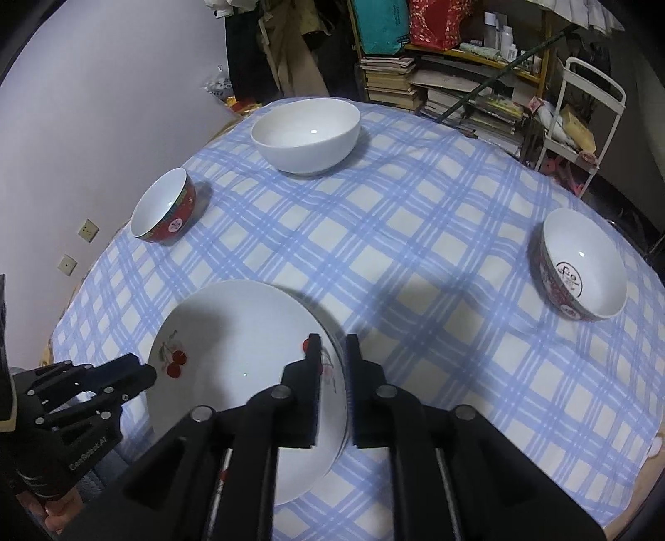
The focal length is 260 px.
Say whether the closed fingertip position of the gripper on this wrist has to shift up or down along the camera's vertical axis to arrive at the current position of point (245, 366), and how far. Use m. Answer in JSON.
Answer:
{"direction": "down", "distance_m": 0.041}

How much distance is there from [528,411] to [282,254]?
0.27m

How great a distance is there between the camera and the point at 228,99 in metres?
0.86

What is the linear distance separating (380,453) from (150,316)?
28.8cm

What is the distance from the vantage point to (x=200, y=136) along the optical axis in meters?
0.99

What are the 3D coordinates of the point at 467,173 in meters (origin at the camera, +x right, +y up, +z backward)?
(0.163, 0.123, -0.260)

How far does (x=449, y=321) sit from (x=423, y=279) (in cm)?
4.3

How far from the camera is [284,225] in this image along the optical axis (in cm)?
26.3

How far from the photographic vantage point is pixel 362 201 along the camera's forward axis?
0.842ft

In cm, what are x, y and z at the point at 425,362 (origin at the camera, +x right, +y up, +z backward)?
(7.2, -6.6, -18.1)

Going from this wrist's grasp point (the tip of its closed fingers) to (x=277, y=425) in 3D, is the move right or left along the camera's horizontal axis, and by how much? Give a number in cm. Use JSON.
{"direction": "left", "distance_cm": 1.8}

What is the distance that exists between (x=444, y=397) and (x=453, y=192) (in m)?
0.21

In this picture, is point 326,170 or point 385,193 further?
point 326,170

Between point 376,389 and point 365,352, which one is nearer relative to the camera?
point 376,389

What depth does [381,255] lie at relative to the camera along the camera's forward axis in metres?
0.23

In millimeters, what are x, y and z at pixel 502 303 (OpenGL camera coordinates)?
(147, -23, -186)

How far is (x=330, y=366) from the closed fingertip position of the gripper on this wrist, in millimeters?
46

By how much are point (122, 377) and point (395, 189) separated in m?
0.30

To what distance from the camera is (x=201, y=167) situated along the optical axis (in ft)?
1.22

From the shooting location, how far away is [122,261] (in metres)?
0.31

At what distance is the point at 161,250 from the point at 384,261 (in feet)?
0.97

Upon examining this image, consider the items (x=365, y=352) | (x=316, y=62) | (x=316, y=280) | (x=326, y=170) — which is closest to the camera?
(x=365, y=352)

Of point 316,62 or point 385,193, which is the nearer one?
point 385,193

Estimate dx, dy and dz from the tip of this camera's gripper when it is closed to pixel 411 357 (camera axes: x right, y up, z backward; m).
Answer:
(0.060, -0.026, -0.055)

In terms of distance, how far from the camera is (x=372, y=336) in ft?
0.65

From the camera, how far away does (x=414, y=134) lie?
1.015ft

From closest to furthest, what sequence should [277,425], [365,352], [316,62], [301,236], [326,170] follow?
[277,425]
[365,352]
[301,236]
[326,170]
[316,62]
